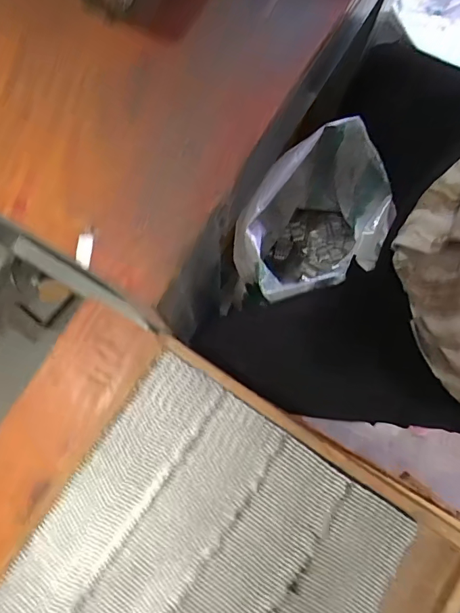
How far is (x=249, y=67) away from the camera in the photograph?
1.396ft

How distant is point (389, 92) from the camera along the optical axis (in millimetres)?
746

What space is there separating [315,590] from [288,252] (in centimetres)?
62.5

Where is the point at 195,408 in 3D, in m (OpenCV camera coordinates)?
(-0.036, 0.107, 0.468)

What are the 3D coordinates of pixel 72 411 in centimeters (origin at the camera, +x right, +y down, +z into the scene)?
(-18.9, 12.5, 53.3)

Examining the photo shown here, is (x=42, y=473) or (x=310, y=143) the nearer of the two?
(x=42, y=473)

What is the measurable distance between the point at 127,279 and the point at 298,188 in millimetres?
564

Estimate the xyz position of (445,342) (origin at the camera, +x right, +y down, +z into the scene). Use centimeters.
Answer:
(17.1, 2.8, 35.3)

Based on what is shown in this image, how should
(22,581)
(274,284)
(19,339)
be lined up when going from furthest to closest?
(19,339), (274,284), (22,581)

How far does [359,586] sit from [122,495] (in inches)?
9.85

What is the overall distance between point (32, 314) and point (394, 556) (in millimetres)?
899

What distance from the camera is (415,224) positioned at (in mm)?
395

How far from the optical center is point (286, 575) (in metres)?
0.440

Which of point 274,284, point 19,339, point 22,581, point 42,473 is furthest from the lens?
point 19,339

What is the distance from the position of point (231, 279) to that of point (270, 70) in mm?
544

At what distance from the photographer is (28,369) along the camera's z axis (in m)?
1.063

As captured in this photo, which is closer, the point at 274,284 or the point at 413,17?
the point at 274,284

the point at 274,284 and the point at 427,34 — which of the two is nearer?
the point at 274,284

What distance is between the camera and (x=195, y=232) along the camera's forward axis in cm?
32.0

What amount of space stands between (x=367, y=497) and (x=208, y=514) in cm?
16.3

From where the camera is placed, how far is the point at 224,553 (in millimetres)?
442

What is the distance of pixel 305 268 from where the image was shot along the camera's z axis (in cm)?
92.1

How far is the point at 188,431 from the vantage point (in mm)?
465
